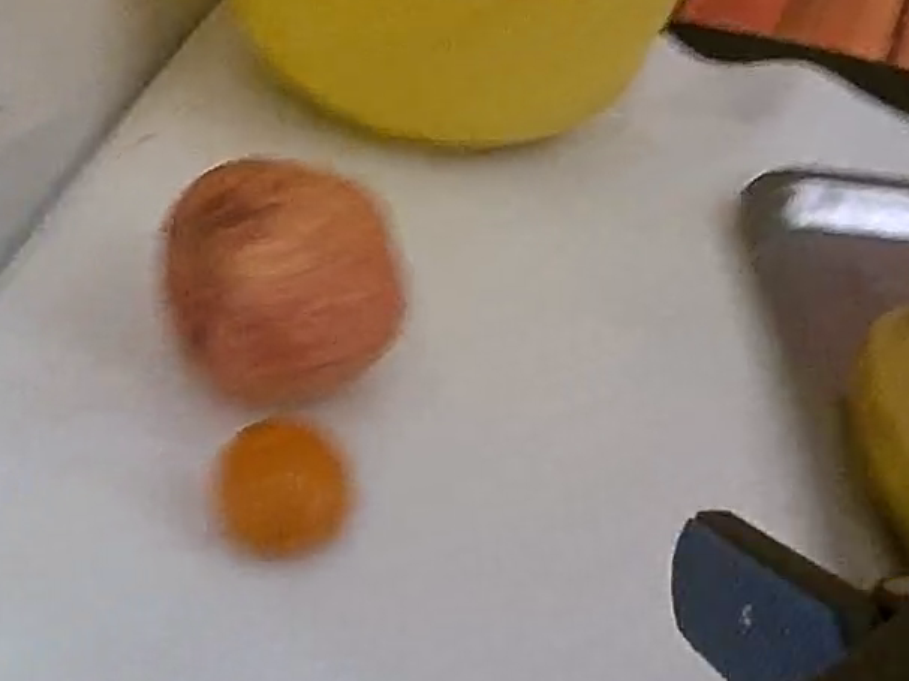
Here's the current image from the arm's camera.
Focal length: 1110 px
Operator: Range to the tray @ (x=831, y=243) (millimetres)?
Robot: 391 mm
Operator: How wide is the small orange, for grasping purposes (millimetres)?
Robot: 31 mm
